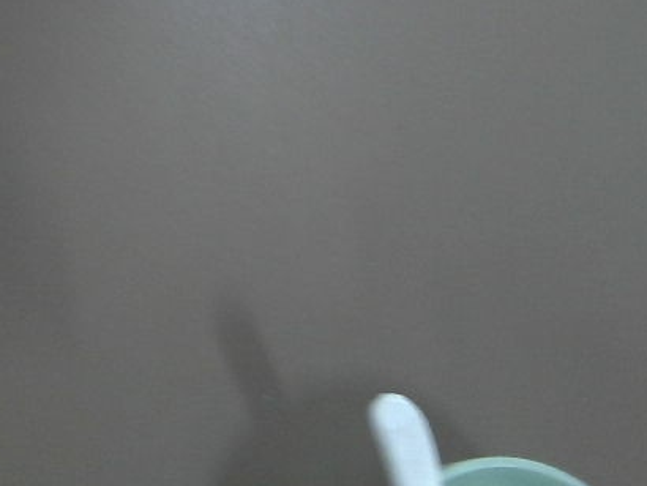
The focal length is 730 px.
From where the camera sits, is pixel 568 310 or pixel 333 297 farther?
pixel 568 310

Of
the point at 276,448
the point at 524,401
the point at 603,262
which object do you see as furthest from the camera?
the point at 603,262

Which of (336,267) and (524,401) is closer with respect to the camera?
(336,267)

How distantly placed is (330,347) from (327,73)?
0.401 ft

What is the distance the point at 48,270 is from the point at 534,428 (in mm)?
219

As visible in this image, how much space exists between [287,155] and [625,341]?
0.607 feet

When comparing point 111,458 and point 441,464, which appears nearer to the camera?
point 111,458

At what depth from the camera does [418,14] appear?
35.5 centimetres

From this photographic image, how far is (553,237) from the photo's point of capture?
0.361 metres

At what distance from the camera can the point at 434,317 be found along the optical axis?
0.329 metres

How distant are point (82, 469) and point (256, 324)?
0.278ft

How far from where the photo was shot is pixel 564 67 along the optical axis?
15.06 inches

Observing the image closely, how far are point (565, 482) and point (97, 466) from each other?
174 mm

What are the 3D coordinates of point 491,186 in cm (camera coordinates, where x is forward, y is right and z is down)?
(35.3, 7.8, -2.7)

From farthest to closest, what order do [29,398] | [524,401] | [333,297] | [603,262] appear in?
[603,262] → [524,401] → [333,297] → [29,398]

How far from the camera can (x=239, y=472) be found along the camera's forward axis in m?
0.286

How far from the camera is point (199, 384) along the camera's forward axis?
0.936 feet

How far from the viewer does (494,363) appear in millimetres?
336

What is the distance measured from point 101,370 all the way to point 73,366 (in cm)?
1.1

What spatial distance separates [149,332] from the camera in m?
0.281

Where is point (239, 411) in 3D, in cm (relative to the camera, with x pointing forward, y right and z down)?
(29.0, -3.3, 6.6)

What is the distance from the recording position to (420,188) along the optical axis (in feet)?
1.109

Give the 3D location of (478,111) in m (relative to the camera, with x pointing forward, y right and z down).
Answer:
(0.358, 0.074, -0.063)
